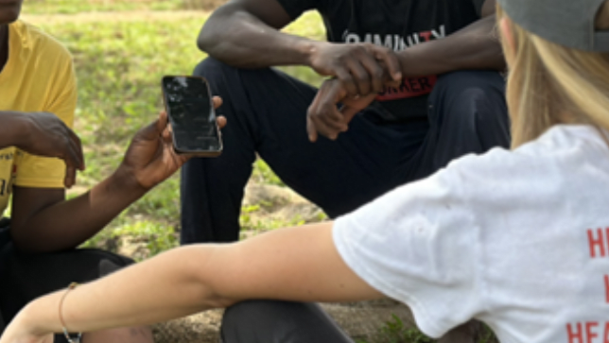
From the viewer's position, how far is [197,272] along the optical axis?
5.54ft

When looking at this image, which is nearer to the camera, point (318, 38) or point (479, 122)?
point (479, 122)

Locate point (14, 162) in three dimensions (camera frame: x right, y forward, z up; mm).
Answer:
(-739, 2814, 21)

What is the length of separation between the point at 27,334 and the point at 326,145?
4.79 ft

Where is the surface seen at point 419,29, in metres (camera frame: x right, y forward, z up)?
(0.34, 3.32, 0.42)

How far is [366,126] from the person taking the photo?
321 centimetres

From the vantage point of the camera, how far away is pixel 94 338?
101 inches

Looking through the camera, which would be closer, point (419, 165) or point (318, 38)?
point (419, 165)

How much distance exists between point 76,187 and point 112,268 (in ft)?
6.18

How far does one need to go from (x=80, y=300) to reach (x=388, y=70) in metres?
1.43

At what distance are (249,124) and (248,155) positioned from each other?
0.30ft

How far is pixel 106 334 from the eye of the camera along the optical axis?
255 centimetres

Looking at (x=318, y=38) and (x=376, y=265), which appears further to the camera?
(x=318, y=38)

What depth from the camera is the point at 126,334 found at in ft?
8.42

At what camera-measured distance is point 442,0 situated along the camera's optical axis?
130 inches

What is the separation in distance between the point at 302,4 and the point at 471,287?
2.11 meters

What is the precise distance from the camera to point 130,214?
4.26m

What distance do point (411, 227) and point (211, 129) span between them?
140cm

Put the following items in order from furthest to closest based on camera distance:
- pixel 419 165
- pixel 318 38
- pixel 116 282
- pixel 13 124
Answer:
1. pixel 318 38
2. pixel 419 165
3. pixel 13 124
4. pixel 116 282

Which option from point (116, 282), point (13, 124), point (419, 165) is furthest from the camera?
point (419, 165)

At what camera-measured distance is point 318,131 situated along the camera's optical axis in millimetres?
3095

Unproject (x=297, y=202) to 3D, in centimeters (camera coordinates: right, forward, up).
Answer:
(-3, 434, -12)

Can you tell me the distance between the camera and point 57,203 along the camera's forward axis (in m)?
2.80
